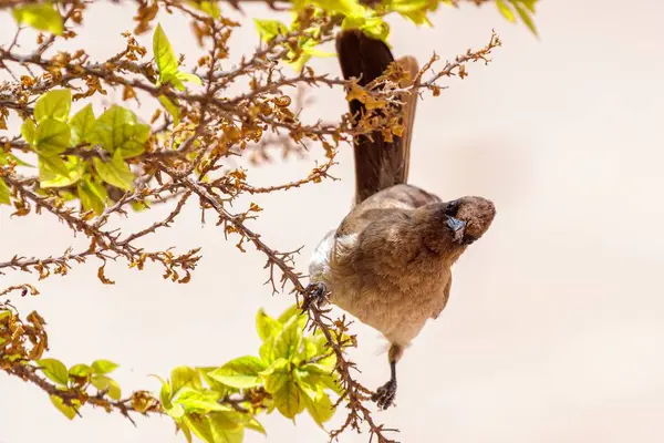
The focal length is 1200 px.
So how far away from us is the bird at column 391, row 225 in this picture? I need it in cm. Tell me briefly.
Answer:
Around 52.4 cm.
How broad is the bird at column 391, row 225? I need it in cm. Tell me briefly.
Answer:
Close to 7.4 cm.
